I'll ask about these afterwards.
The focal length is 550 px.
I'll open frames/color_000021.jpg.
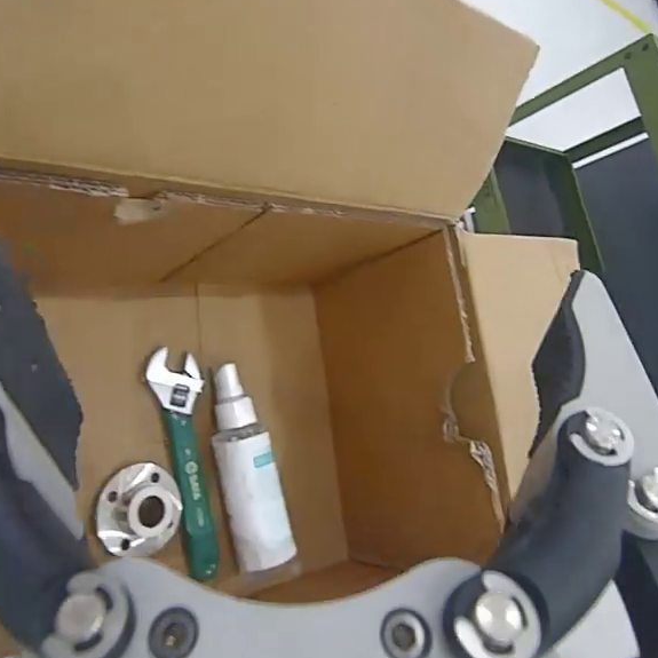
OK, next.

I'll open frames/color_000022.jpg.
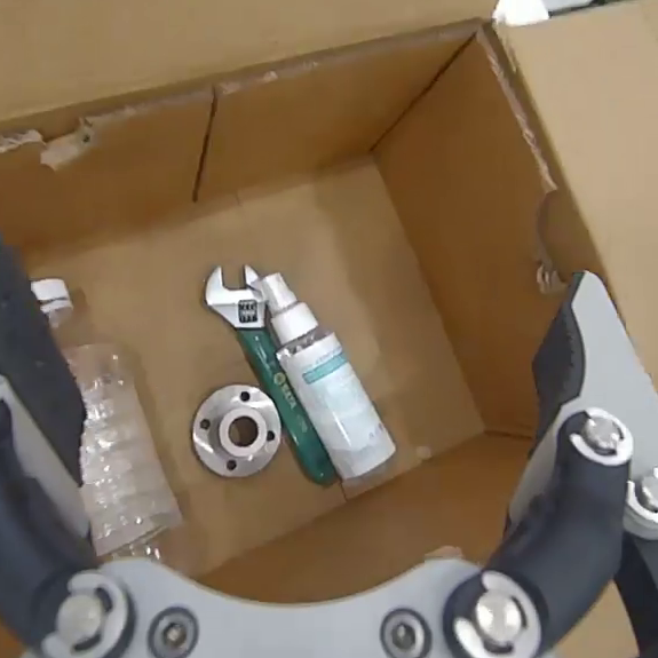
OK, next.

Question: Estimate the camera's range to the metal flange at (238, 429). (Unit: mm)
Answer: 338 millimetres.

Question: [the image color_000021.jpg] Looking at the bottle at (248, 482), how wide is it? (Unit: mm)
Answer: 38 millimetres.

